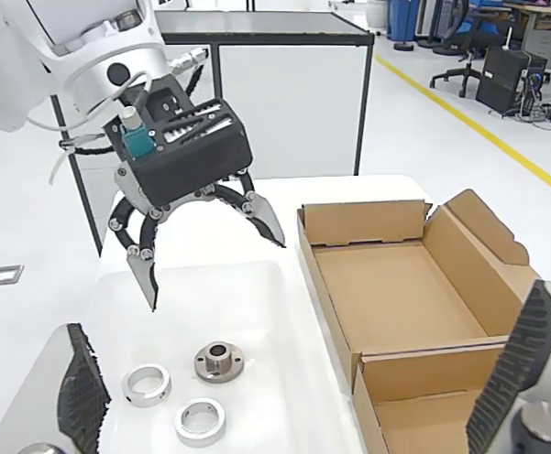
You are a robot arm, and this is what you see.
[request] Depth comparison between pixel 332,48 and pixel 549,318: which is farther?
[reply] The farther one is pixel 332,48.
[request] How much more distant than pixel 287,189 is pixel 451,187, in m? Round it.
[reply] Approximately 1.61 metres.
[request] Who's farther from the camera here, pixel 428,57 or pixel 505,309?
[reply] Pixel 428,57 lies farther out.
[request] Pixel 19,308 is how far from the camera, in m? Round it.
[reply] The camera is 1.56 metres from pixel 19,308.
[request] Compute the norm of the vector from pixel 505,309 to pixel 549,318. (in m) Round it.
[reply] Looks like 0.50 metres.
